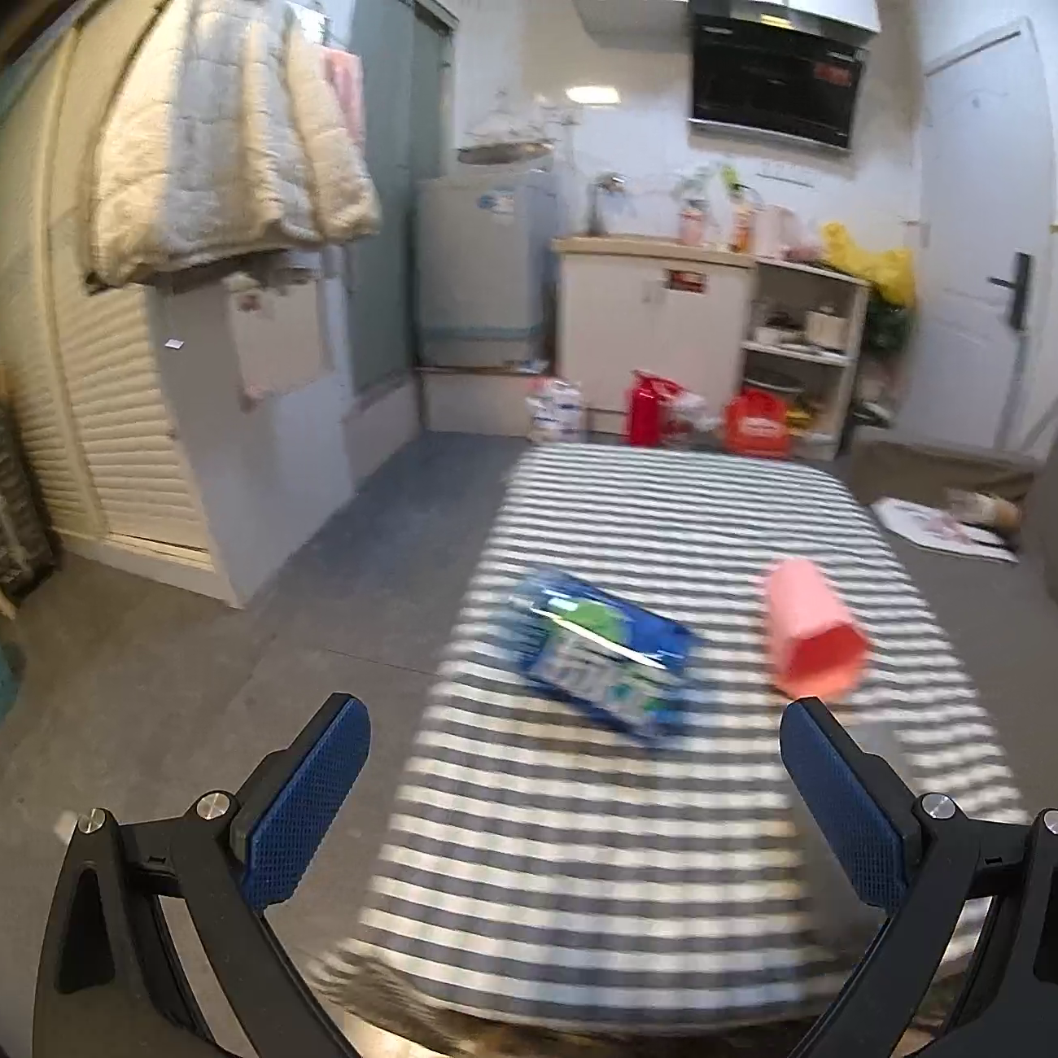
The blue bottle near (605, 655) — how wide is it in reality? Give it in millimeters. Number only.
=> 64
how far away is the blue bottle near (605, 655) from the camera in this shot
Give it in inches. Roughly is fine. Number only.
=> 10
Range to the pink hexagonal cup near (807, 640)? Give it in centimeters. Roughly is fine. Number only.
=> 28
